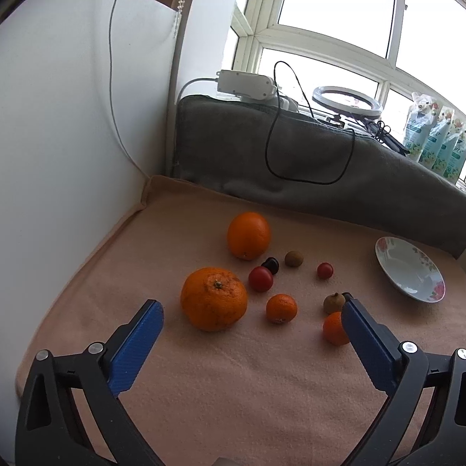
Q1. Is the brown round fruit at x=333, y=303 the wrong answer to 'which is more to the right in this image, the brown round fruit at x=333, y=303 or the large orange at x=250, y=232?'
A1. No

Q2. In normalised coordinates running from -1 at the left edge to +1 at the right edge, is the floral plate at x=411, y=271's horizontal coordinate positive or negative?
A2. Positive

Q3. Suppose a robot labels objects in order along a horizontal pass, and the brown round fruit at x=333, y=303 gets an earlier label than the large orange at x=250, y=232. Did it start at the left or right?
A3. Right

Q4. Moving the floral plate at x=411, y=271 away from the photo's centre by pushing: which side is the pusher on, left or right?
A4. Left

